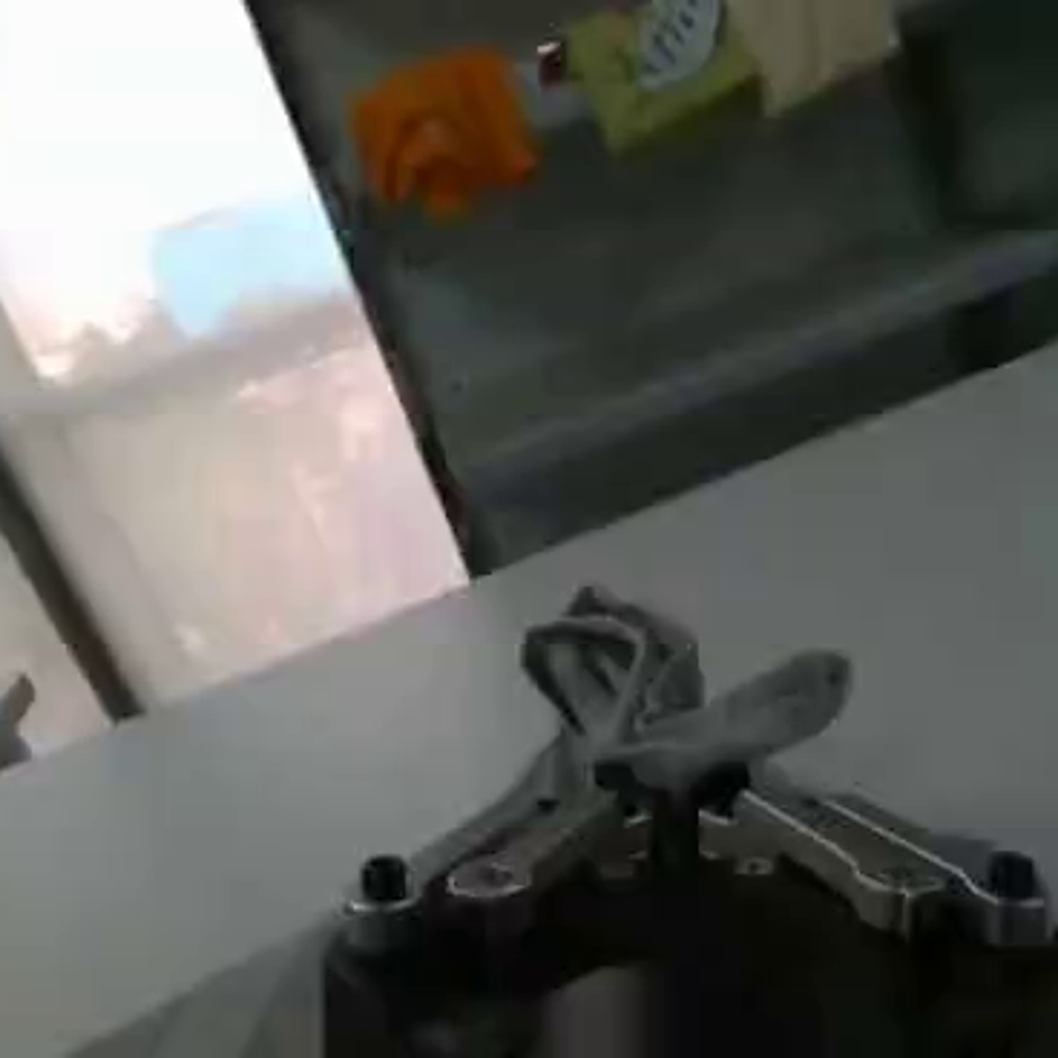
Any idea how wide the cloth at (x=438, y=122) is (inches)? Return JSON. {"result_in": 7.0}
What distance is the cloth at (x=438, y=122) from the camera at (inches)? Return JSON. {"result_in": 40.0}
